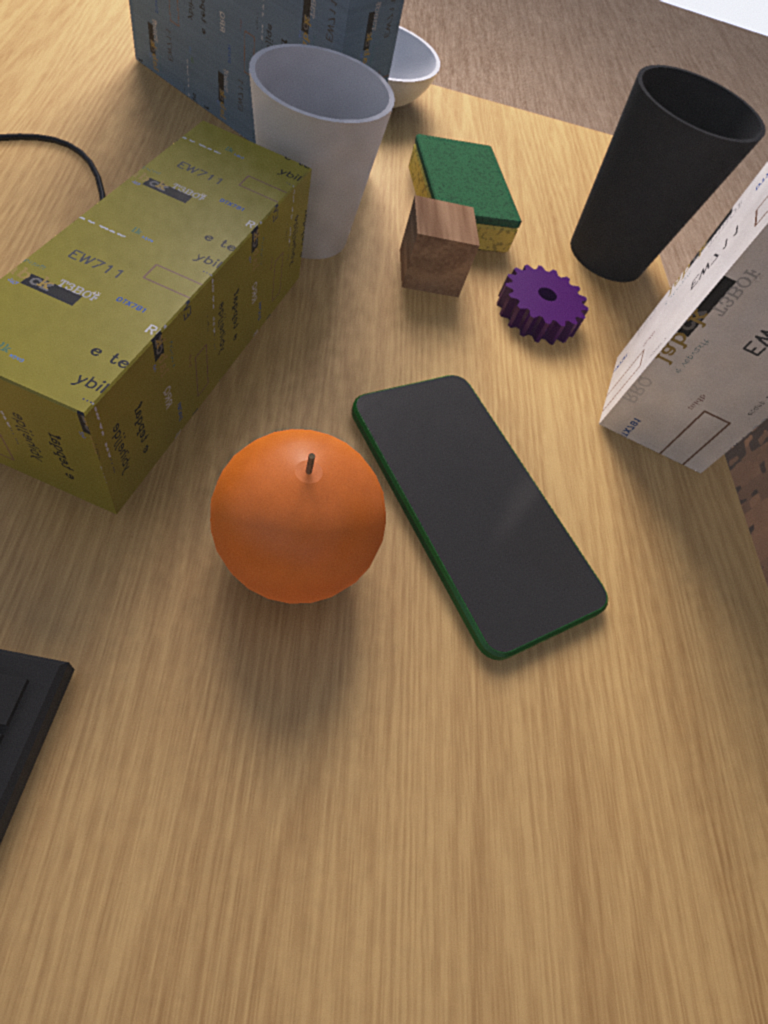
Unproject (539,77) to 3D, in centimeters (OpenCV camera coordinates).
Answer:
(72.8, -203.5, 274.8)

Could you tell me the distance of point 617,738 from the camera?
265 mm

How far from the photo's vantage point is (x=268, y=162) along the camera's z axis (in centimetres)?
30.7

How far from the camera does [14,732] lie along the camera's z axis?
7.98 inches

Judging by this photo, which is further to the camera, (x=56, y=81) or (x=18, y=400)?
(x=56, y=81)

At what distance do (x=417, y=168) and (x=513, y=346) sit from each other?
6.76 inches

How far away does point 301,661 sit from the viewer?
251 mm

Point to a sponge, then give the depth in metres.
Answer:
[467, 185], 0.424 metres

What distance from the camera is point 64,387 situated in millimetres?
210

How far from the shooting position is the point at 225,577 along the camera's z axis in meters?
0.262

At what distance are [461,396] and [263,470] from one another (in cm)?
16.0

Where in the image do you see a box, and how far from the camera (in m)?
(144, 311), 0.237 m

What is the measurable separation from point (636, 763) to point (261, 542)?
192mm

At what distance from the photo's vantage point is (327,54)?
342 millimetres

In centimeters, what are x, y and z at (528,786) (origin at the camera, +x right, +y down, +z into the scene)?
(6.0, 11.5, 24.6)

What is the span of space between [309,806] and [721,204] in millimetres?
3059

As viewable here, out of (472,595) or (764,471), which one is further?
(764,471)

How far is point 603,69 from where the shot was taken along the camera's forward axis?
117.03 inches

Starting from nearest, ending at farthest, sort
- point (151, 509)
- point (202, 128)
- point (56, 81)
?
point (151, 509) < point (202, 128) < point (56, 81)
